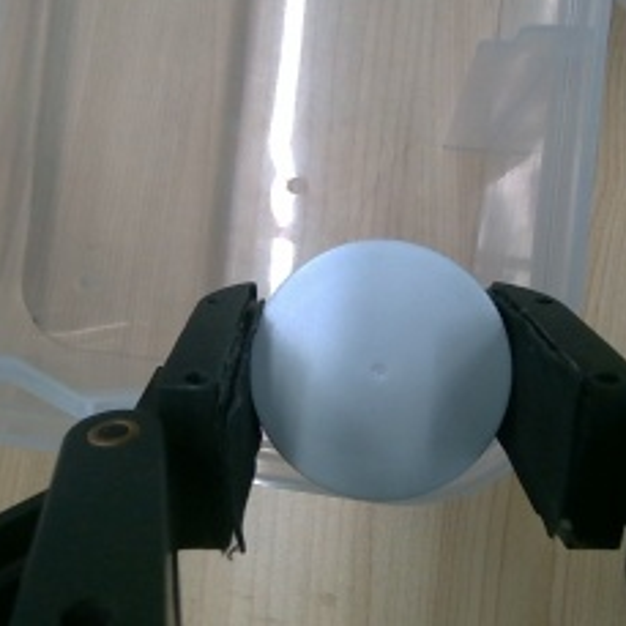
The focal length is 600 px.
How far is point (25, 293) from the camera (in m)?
0.24
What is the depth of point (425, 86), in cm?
21.9
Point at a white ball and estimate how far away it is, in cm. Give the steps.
Pixel: (381, 362)
Edge pixels: (252, 370), (509, 370)
Apparent size = 509 − 252 = 257 px
Physical size ≈ 3.9 cm
Distance = focal length × physical size / apparent size = 600 × 3.9 / 257 = 9.1 cm
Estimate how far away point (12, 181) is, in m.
0.24
